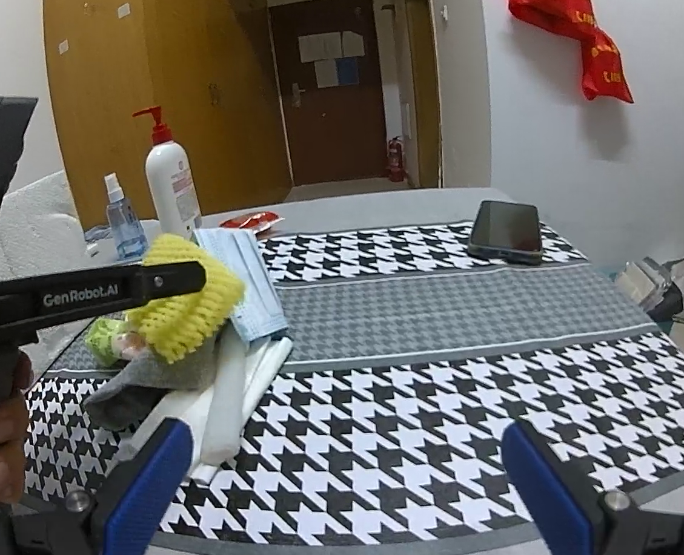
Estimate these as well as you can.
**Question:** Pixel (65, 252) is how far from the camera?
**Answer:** about 29.3 centimeters

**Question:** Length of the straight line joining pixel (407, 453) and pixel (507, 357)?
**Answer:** about 9.7 centimeters

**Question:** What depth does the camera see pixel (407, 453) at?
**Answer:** about 16.7 centimeters

